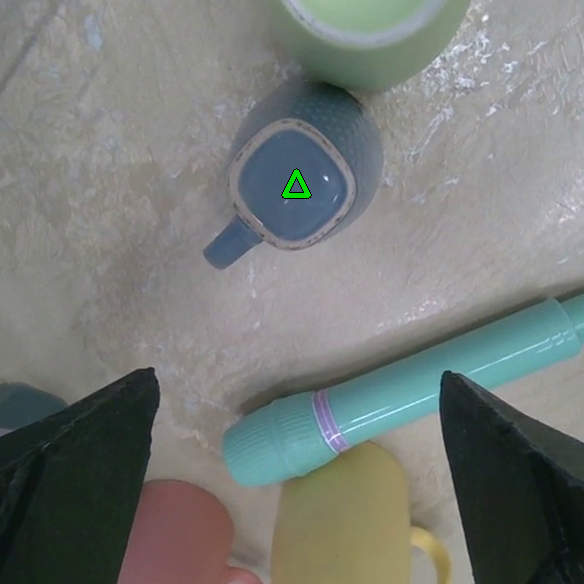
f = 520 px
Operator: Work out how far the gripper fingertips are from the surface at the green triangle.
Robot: The distance separating the surface at the green triangle from the fingertips is 7.2cm.
